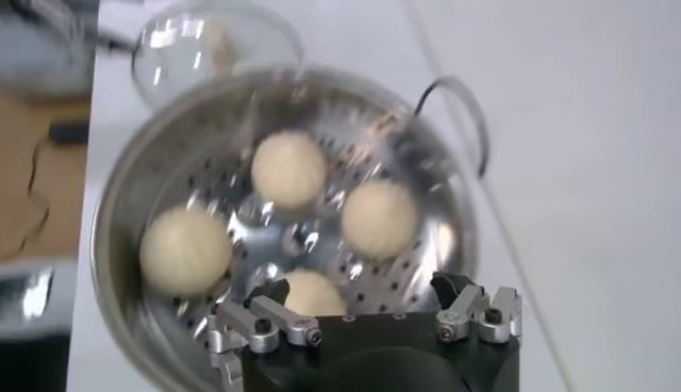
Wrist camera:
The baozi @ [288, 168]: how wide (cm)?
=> 7.2 centimetres
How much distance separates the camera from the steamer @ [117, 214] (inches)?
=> 10.7 inches
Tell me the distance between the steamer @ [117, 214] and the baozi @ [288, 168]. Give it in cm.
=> 14.4 centimetres
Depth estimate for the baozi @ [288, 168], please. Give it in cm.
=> 32.9 centimetres
